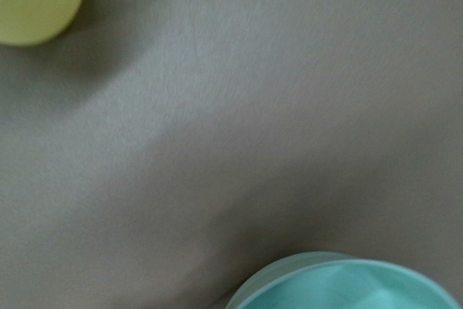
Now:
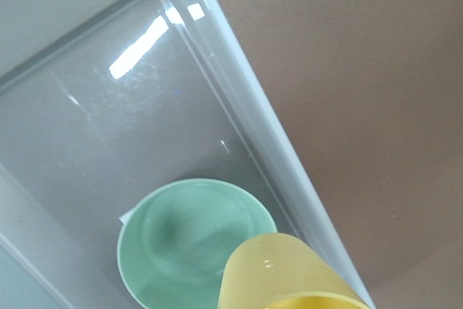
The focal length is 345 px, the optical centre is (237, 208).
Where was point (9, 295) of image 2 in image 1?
out of view
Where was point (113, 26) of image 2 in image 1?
out of view
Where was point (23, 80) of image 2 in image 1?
out of view
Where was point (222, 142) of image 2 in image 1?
out of view
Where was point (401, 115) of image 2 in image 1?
[78, 287]
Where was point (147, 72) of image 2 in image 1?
out of view
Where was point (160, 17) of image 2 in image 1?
out of view
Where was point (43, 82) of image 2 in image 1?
out of view
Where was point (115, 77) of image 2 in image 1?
out of view
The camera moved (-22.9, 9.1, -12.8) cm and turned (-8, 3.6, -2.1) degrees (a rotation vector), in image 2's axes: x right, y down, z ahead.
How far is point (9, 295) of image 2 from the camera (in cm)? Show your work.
Match in image 1: out of view, so can't triangulate
Estimated depth ≈ 29.7 cm
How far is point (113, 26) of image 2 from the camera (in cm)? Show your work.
Match in image 1: out of view, so can't triangulate
Estimated depth ≈ 24.1 cm
